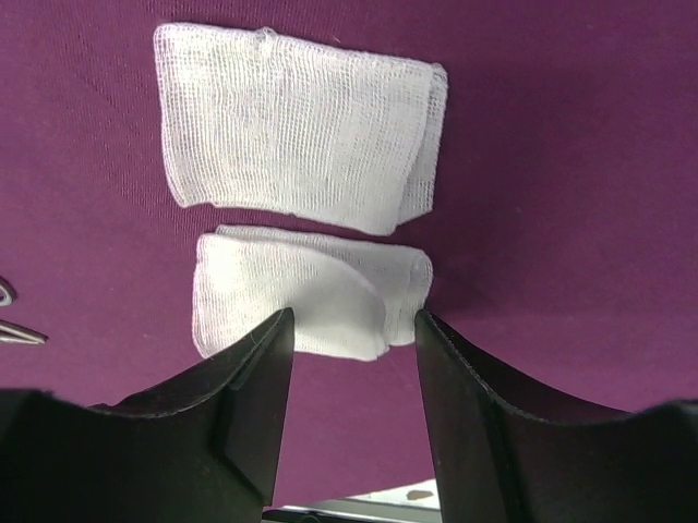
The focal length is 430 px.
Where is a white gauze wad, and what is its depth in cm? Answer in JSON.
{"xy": [245, 280], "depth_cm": 14.6}
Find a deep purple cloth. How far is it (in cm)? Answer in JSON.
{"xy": [558, 234], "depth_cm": 11.8}
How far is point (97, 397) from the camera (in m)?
0.245
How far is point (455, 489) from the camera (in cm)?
9.1
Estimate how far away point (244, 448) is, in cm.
8.7
